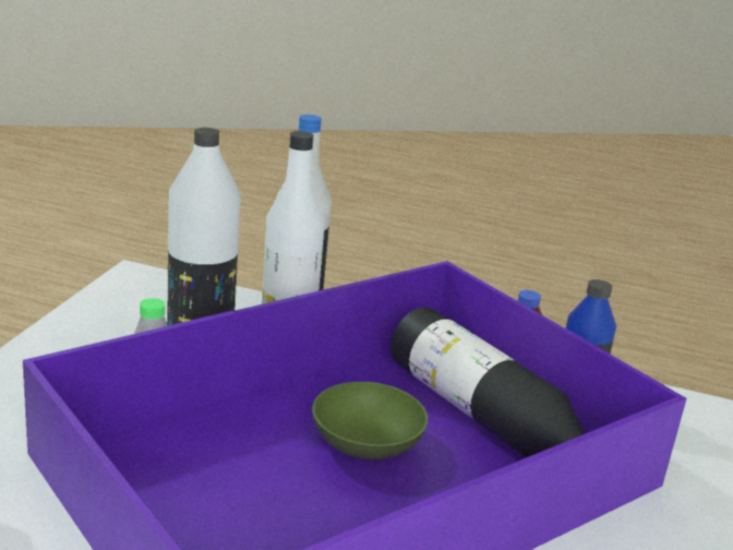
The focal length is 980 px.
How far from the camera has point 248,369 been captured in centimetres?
121.1

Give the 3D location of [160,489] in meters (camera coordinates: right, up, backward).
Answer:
(-0.219, -0.228, -1.035)

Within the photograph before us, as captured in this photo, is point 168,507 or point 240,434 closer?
point 168,507

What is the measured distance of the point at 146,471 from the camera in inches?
41.70

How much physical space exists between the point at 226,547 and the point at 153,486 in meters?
0.124

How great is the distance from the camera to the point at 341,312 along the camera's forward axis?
127.2cm

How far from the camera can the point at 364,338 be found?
4.325ft

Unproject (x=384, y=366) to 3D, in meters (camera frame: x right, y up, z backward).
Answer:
(0.024, -0.123, -1.320)

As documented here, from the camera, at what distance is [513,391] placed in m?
1.140

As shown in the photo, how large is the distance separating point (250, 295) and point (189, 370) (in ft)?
1.105

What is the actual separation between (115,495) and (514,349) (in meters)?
0.599

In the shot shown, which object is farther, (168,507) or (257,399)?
(257,399)

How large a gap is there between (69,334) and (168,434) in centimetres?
27.9

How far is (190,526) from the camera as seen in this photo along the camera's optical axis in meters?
0.987

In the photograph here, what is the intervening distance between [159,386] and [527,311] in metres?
0.468

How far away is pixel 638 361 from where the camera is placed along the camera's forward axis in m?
2.862

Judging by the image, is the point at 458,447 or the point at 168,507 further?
the point at 458,447

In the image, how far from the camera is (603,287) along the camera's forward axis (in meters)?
1.217

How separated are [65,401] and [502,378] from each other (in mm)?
499

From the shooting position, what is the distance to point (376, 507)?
1.045 meters

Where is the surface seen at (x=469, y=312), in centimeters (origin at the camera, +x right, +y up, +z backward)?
(14.1, -5.1, -134.1)
